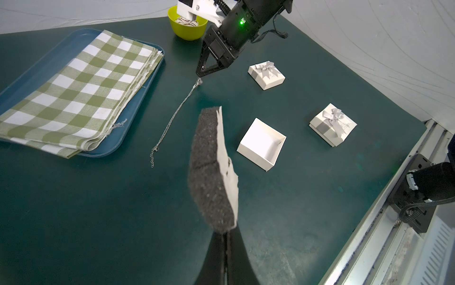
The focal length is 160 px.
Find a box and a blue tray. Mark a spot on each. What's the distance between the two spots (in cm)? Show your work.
Box: pixel (261, 144), depth: about 33.5 cm
Blue tray: pixel (67, 49), depth: about 36.2 cm
Offset in the image plane: about 48.0 cm
Depth offset = 36.2 - 33.5 = 2.7 cm
Total distance = sqrt(offset in the image plane^2 + depth offset^2) = sqrt(48.0^2 + 2.7^2) = 48.1 cm
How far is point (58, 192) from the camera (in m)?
0.233
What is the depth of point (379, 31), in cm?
52.1
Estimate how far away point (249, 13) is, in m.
0.245
